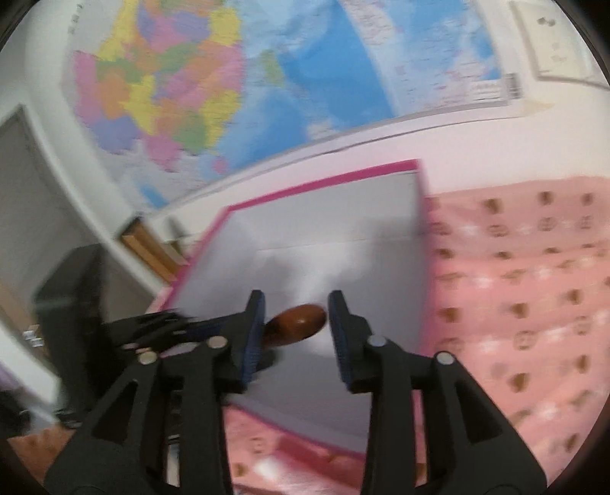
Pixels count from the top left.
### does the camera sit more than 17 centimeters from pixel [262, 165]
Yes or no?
yes

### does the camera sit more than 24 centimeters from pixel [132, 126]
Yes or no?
yes

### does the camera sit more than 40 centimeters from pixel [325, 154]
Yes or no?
no

